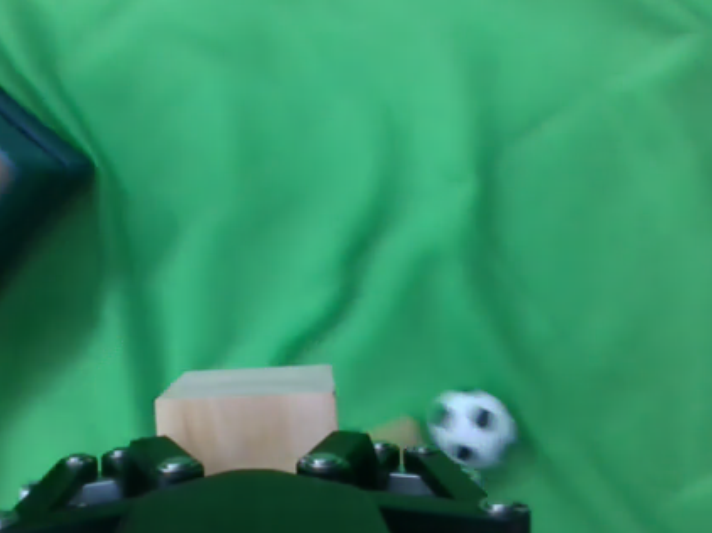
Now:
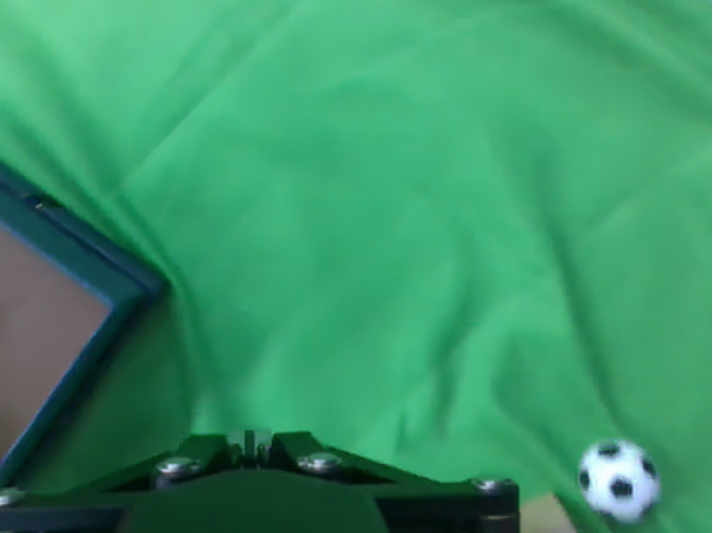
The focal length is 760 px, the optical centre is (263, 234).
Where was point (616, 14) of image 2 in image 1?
out of view
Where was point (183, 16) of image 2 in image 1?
out of view
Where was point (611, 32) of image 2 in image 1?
out of view
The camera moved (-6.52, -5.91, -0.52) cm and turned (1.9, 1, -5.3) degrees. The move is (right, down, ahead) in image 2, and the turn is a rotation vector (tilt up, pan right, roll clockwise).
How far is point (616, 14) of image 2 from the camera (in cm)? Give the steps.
Same point in image 1: out of view, so can't triangulate
Estimated depth: about 36.9 cm
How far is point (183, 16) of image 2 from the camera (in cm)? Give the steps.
Same point in image 1: out of view, so can't triangulate
Estimated depth: about 40.3 cm
